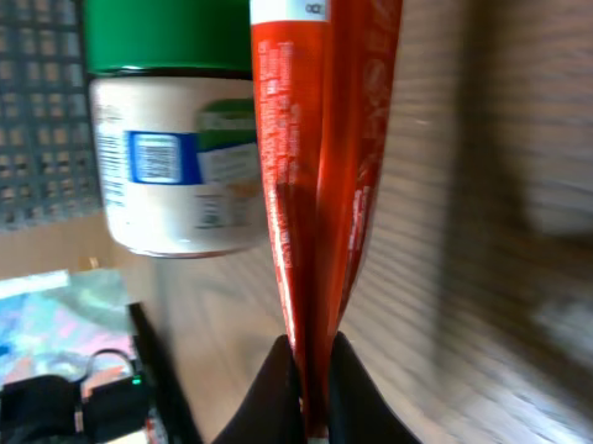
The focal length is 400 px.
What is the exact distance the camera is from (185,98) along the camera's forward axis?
12.1 centimetres

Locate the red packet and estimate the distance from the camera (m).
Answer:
(324, 185), 0.076 m

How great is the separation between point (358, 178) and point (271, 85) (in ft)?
0.078

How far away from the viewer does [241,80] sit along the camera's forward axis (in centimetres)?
12.8

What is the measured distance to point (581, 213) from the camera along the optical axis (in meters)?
0.072

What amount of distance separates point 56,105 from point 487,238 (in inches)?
22.08

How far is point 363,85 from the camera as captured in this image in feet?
0.239

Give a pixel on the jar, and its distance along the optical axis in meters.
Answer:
[177, 160], 0.126 meters

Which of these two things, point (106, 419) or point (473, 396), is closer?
point (473, 396)

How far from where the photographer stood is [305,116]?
0.073 metres

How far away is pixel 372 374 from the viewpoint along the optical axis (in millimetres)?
133

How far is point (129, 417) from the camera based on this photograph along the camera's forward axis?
1.430 feet

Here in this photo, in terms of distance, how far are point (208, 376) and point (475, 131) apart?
30.0 centimetres

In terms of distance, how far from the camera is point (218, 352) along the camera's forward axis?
0.955ft

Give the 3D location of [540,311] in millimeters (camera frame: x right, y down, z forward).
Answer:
(50, 18, 81)

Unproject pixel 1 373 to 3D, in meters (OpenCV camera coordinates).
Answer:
(-0.672, 0.346, 0.916)

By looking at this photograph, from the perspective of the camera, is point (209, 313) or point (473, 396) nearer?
point (473, 396)

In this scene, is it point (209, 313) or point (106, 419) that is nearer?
point (209, 313)

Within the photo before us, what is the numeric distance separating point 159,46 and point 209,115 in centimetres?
2.4
